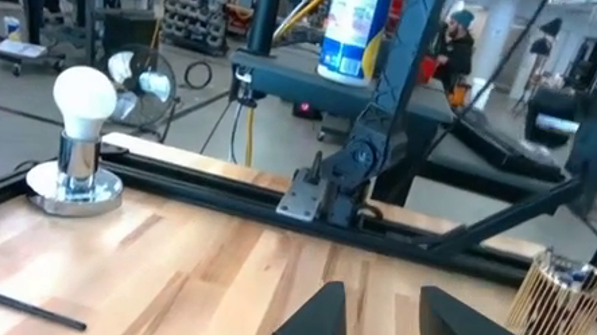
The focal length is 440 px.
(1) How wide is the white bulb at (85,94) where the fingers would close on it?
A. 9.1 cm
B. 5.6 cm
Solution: B. 5.6 cm
